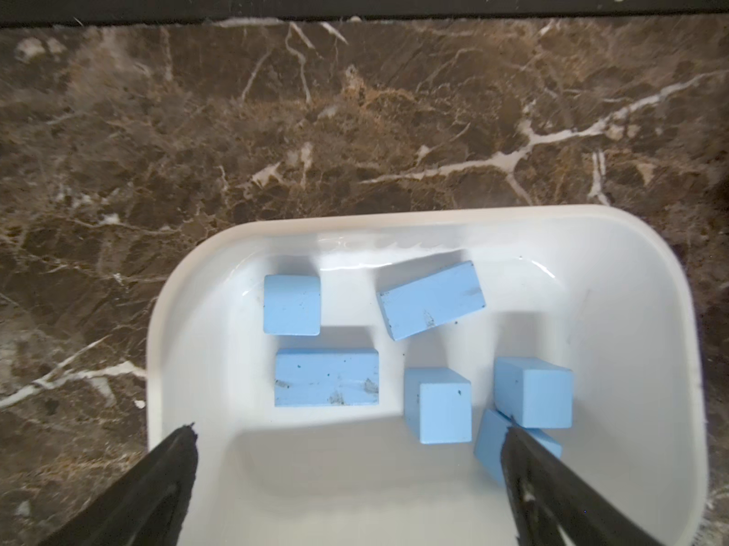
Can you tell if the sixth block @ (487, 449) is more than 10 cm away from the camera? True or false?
true
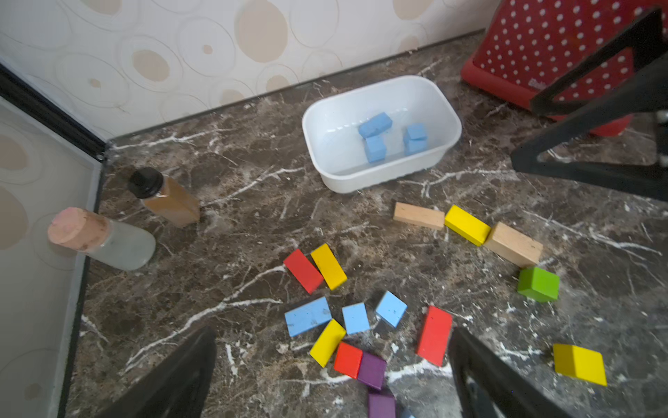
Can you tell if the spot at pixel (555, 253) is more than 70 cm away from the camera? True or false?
false
